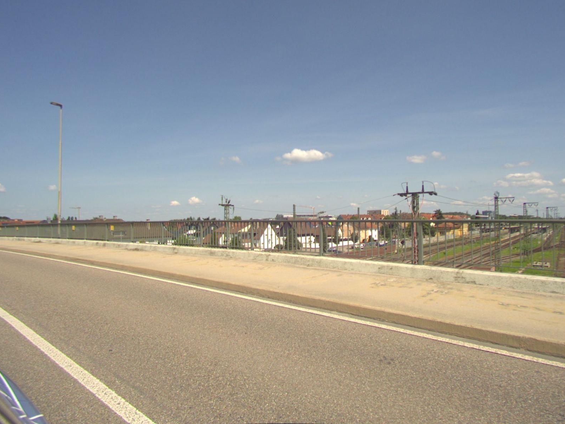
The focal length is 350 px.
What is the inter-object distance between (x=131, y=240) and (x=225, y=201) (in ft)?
76.1

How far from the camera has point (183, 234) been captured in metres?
12.8

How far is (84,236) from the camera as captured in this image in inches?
729

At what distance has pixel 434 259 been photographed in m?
6.95

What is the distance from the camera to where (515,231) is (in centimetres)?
608

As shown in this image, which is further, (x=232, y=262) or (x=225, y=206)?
(x=225, y=206)

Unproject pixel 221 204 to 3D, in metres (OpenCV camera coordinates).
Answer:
(-6.44, -0.75, 37.30)

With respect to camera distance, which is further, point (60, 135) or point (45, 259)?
point (60, 135)

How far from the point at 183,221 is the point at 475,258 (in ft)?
31.2

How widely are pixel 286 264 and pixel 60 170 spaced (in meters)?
19.3

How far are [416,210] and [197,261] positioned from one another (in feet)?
61.9

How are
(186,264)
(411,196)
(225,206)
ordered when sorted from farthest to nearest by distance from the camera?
(225,206) → (411,196) → (186,264)

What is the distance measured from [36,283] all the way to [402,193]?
22.9 m

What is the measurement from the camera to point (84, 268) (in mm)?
10532

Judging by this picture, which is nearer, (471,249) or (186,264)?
(471,249)

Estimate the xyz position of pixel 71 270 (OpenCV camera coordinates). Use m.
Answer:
(-6.06, 1.64, 10.21)

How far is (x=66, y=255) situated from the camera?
1359 centimetres

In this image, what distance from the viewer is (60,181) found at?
2202 cm

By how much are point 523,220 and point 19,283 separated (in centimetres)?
1062

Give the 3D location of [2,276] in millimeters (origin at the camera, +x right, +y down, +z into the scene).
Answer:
(-7498, 1669, 9531)

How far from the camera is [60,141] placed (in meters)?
22.1

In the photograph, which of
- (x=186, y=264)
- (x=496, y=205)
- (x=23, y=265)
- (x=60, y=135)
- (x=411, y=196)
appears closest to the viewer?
(x=186, y=264)

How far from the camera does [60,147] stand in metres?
22.1
